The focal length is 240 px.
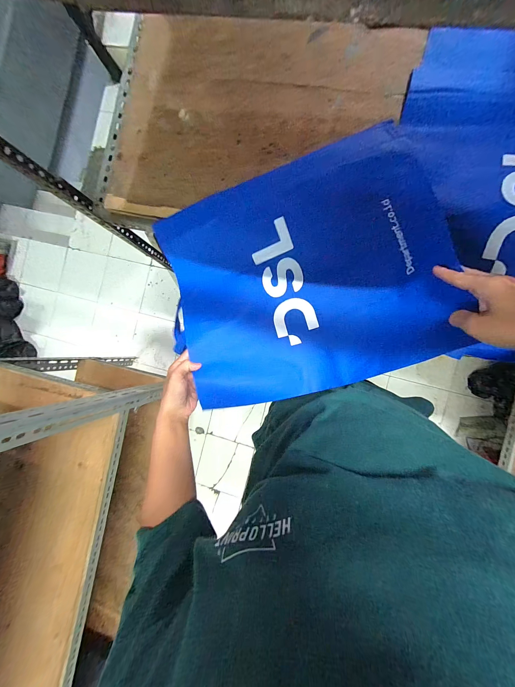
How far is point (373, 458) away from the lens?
259mm

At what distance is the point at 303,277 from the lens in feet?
1.595

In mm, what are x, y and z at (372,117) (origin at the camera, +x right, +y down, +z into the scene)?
(213, -418, 447)

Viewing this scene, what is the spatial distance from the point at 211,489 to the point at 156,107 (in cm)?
164.5

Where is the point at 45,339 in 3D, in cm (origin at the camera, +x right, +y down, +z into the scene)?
(-133.5, -2.2, 151.8)

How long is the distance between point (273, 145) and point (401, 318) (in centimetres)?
41.8

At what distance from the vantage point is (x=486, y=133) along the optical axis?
1.380 feet

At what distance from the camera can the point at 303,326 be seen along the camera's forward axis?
483 millimetres

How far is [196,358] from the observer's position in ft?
1.439

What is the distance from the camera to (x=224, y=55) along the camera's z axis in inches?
19.36

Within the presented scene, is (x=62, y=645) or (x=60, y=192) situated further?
(x=62, y=645)

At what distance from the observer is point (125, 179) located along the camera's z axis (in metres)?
0.528

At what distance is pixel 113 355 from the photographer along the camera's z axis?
1507 millimetres

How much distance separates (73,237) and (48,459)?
1.386 m

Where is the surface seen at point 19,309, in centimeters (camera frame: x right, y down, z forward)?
(-160.0, -22.6, 162.6)

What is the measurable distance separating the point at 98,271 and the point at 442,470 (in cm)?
182.6

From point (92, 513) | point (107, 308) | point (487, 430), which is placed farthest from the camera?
point (107, 308)

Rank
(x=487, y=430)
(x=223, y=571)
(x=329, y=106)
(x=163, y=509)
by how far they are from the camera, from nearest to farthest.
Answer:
(x=223, y=571)
(x=163, y=509)
(x=329, y=106)
(x=487, y=430)

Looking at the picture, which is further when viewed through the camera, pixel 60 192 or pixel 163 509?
pixel 60 192

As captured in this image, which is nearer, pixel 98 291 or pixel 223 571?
pixel 223 571

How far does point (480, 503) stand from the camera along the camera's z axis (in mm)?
183

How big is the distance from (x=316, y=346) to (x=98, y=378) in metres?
1.146

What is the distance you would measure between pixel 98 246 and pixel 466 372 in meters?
2.157
